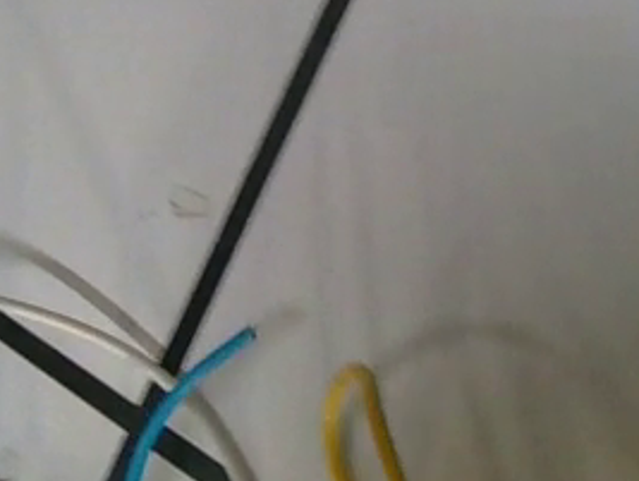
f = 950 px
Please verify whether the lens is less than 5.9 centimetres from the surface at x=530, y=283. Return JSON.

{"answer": false}

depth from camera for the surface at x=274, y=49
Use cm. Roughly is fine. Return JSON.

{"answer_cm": 13}

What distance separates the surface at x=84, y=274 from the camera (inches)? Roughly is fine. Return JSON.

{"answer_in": 5}

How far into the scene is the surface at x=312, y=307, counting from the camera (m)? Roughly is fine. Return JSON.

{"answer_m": 0.12}

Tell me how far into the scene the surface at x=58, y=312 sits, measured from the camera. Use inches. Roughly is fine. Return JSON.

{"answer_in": 6}

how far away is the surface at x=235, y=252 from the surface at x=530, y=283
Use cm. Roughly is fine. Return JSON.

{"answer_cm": 4}

